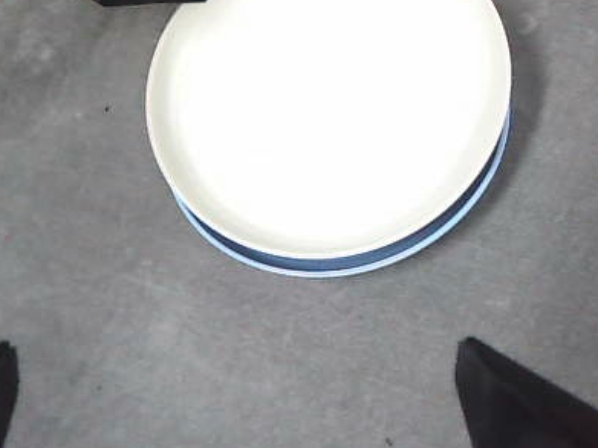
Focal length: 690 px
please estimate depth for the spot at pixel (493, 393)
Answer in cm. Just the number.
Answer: 11.0
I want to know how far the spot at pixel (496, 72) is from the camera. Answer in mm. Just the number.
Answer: 379
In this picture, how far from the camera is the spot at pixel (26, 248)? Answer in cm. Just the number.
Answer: 43.2
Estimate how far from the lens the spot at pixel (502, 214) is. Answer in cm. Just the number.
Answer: 38.2
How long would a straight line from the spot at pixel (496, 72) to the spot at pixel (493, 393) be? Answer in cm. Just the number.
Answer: 29.9
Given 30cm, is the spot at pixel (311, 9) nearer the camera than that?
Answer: no
